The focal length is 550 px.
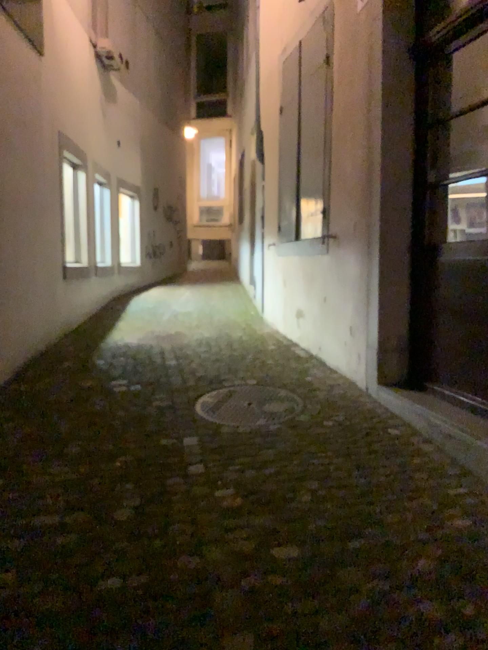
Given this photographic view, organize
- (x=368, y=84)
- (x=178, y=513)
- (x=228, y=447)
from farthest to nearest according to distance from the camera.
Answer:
(x=368, y=84)
(x=228, y=447)
(x=178, y=513)

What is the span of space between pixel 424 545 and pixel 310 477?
649 mm

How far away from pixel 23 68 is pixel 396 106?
2848 mm

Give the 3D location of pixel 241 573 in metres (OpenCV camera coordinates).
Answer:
(-0.01, 0.90, 1.91)

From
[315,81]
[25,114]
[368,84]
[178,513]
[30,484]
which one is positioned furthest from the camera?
[315,81]

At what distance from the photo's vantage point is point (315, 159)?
478 cm

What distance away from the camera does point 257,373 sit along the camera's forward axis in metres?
4.20

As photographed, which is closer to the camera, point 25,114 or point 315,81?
point 25,114

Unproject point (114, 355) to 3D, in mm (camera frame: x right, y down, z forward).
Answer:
(-1106, 324, 4688)

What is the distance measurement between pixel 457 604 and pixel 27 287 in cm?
371

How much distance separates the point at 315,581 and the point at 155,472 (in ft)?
3.43

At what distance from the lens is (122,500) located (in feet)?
7.87

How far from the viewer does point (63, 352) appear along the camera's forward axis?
473 centimetres

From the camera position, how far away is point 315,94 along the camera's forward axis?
4.83 m

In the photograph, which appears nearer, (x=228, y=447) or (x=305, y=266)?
(x=228, y=447)

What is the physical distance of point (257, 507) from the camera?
2332 millimetres

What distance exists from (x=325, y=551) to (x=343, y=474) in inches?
24.1

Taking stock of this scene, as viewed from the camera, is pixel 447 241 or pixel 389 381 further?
pixel 389 381

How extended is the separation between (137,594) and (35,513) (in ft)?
2.33

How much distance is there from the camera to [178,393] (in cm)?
376

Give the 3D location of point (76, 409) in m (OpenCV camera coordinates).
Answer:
(-1.06, 0.58, 3.48)

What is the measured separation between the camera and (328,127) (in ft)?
13.9

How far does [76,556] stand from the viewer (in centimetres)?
202
